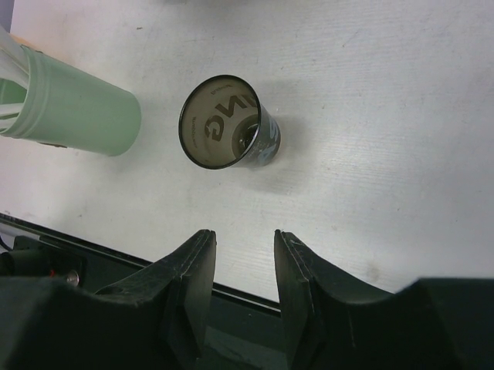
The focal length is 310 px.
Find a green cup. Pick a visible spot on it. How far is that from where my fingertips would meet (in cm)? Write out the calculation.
Where the fingertips would meet: at (239, 222), depth ≈ 14.9 cm
Green cup: at (72, 109), depth ≈ 36.2 cm
Forward = object depth - fingertip depth = 36.2 - 14.9 = 21.3 cm
Right of the fingertips ≈ -20.4 cm
Down from the fingertips ≈ -10.8 cm
Total distance = √(forward² + right² + down²) = √(21.3² + (-20.4)² + (-10.8)²) = 31.4 cm
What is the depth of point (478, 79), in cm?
26.9
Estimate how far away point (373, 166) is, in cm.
30.4
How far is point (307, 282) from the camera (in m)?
0.08
